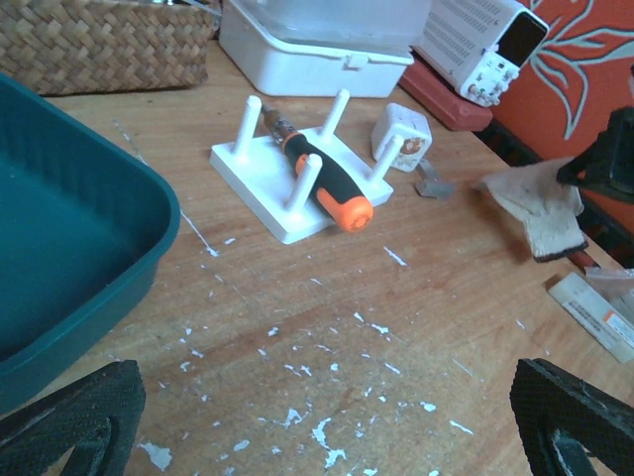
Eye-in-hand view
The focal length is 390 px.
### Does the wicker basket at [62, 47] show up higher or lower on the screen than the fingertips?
higher

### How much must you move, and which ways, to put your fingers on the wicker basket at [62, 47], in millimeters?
217 to the left, 81 up, 277 forward

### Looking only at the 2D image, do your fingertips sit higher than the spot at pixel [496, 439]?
yes

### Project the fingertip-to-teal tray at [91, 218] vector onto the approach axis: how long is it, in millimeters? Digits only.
173

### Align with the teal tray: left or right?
left

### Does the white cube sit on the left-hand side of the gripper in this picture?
no

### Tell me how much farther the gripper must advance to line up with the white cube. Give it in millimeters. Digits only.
399

